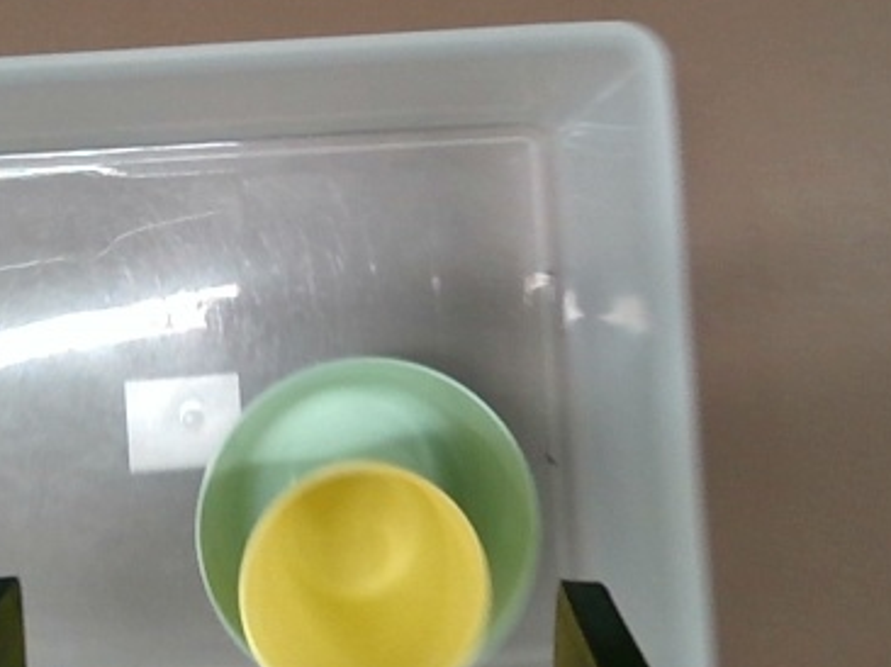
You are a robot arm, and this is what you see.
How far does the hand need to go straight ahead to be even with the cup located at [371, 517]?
16.8 centimeters.
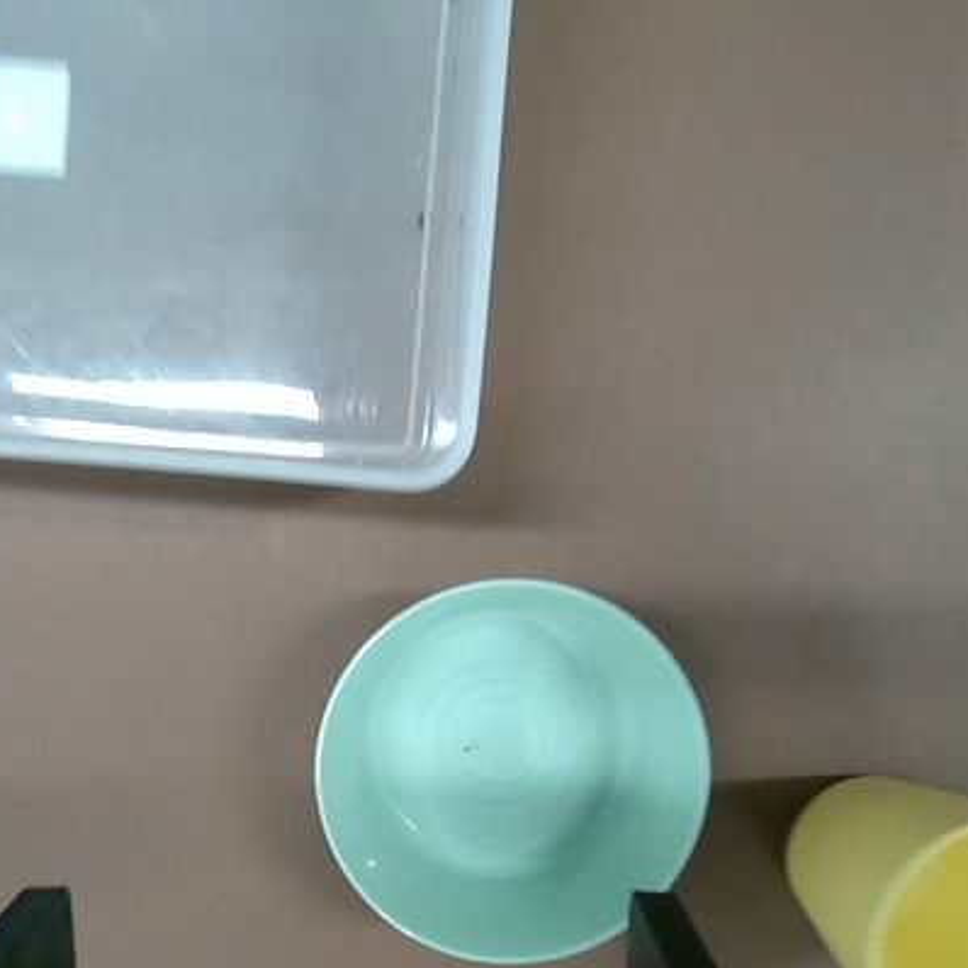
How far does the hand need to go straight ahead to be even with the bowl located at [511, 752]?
16.6 centimeters.
